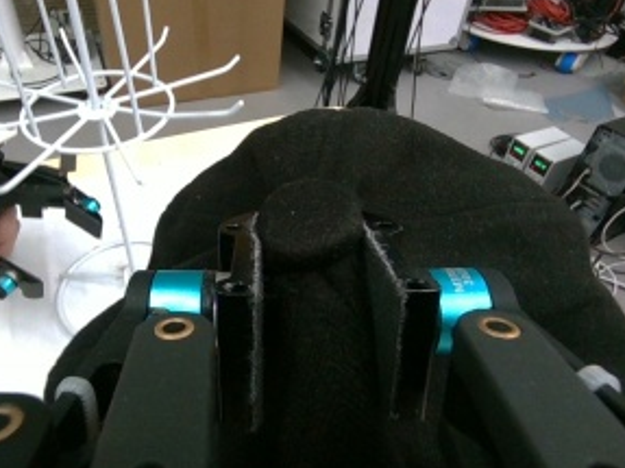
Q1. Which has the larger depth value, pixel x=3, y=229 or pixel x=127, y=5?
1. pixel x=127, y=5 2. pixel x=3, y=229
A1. 1.

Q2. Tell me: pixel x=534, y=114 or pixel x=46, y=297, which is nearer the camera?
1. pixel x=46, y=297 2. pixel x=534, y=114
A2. 1.

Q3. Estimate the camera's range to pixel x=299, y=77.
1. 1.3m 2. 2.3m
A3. 2.

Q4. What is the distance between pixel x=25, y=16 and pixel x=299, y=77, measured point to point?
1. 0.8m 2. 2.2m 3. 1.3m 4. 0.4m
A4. 3.

